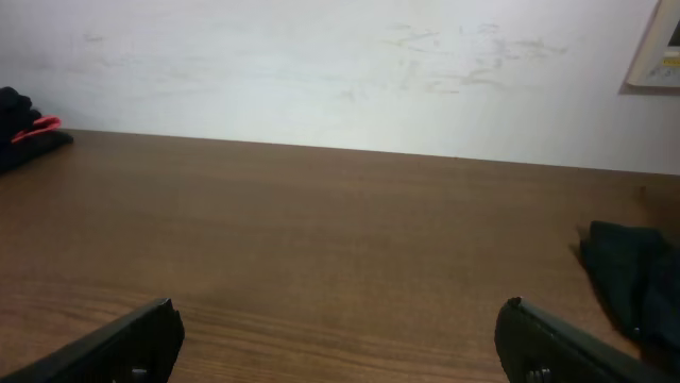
> Which is at a greater distance from the camera, the point at (292, 115) or the point at (621, 266)?
My answer is the point at (292, 115).
> Verify: the point at (645, 266) has smaller depth from the camera than the point at (100, 218). (Y/N)
Y
> Find the distance between the point at (407, 262) and the camera. Roughly is fine.
Maybe 0.37 metres.
> So how far is the point at (645, 266) from the point at (64, 351)? Roughly is fine.
~0.43 metres
